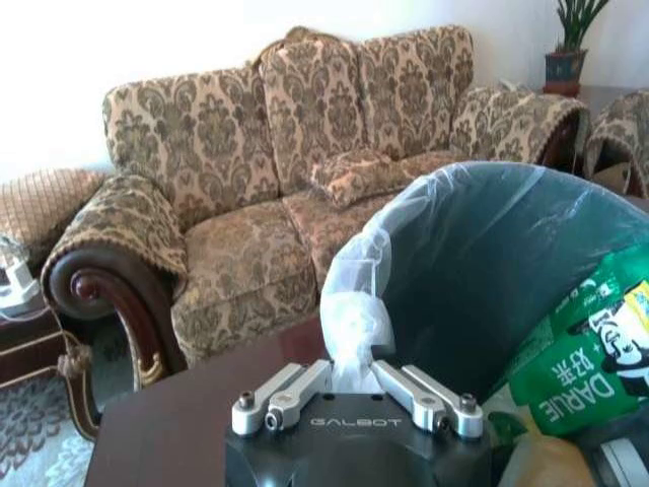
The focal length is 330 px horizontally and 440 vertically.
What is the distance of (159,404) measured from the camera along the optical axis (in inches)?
29.10

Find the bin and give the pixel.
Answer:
(477,264)

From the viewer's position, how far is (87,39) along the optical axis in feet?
5.240

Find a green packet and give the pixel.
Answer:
[568, 355]

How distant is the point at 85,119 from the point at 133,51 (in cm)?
36.2

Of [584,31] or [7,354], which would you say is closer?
[7,354]

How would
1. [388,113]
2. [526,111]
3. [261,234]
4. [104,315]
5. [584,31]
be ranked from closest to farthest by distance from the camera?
[104,315]
[261,234]
[526,111]
[388,113]
[584,31]

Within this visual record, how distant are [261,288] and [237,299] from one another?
8.8 centimetres

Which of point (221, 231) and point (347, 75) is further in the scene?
point (347, 75)

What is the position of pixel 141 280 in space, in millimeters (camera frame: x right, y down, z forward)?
(-633, 90, 1104)

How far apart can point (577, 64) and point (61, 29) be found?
314.8cm

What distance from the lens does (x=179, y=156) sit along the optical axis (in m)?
1.573

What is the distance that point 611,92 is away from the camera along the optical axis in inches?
88.96

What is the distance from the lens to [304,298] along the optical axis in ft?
4.195

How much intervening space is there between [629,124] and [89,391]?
235.6 cm

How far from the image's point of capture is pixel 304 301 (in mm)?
1282

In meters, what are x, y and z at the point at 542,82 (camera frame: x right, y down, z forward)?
(1.727, -0.984, 2.637)

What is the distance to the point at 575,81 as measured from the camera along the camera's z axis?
2366mm

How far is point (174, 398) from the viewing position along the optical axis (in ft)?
2.464
